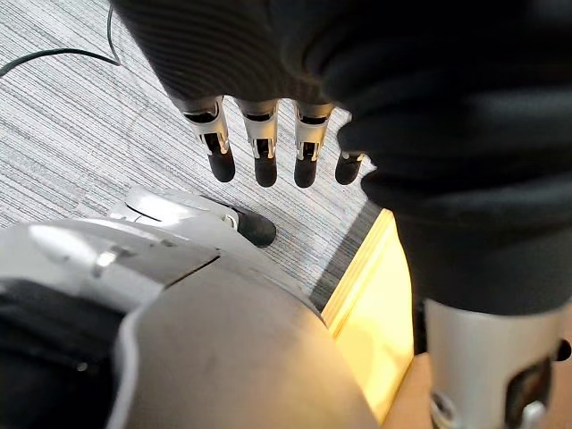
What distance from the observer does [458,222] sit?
0.046 metres

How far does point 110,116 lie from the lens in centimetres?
50.9

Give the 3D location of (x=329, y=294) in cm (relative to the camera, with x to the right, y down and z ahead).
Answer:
(8.3, 16.5, 62.5)

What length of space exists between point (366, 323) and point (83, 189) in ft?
1.805

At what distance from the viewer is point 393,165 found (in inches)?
2.07

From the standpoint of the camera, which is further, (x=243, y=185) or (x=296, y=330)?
(x=243, y=185)

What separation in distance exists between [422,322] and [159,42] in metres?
0.100

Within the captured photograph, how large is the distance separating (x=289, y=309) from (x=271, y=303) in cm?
1.3

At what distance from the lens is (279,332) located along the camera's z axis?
91 millimetres

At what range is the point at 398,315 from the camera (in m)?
0.425

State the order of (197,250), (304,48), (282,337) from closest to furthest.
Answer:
(304,48) < (282,337) < (197,250)

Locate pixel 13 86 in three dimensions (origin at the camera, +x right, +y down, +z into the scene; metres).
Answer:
(-0.493, -0.242, 0.467)

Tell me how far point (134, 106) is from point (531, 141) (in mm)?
625

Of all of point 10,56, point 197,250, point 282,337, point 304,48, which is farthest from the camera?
point 10,56

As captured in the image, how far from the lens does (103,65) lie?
1.666ft

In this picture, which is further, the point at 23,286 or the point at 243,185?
the point at 243,185

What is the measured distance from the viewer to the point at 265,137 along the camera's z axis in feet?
0.539

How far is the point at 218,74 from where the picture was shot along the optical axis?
0.084m

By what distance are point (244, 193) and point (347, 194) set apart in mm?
240

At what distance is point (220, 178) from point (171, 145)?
1.366 feet

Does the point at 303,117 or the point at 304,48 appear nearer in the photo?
the point at 304,48

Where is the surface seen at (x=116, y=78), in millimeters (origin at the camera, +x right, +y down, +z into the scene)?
(-335, -275, 513)

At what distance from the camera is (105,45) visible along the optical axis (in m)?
0.509
